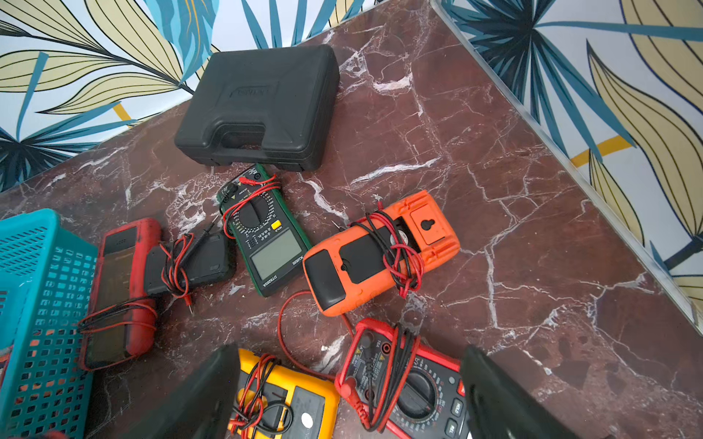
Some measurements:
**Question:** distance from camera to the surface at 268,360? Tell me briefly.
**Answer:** The estimated depth of the surface at 268,360 from the camera is 27.9 cm.

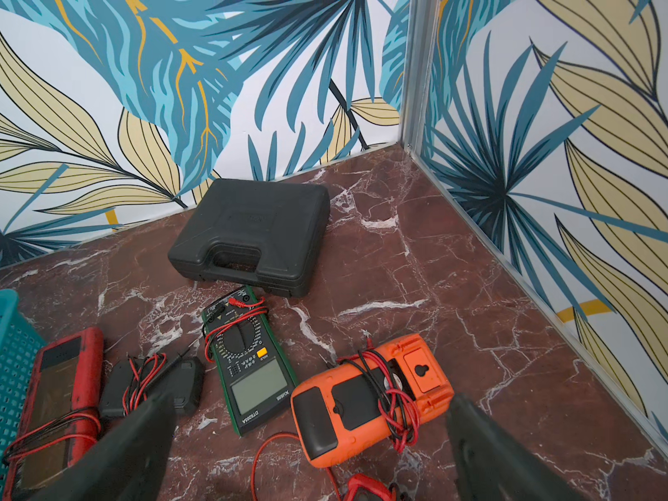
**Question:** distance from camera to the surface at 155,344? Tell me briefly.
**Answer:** The estimated depth of the surface at 155,344 from the camera is 40.8 cm.

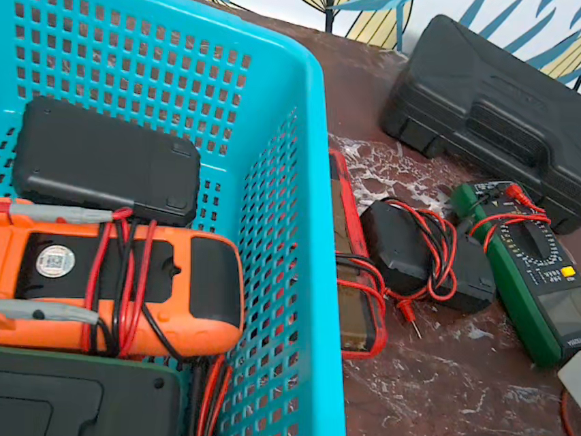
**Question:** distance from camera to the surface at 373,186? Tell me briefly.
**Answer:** The estimated depth of the surface at 373,186 from the camera is 46.3 cm.

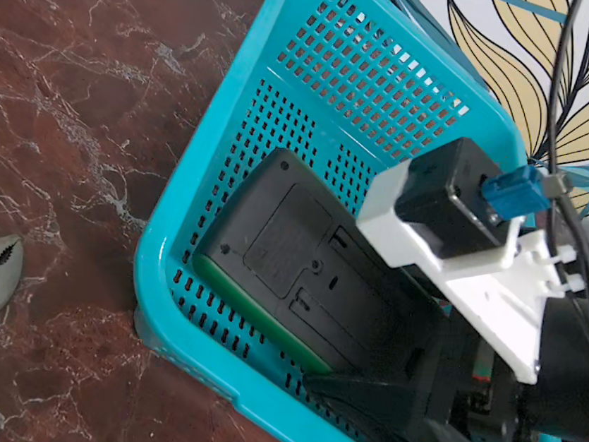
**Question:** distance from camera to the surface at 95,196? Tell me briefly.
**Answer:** The estimated depth of the surface at 95,196 from the camera is 29.1 cm.

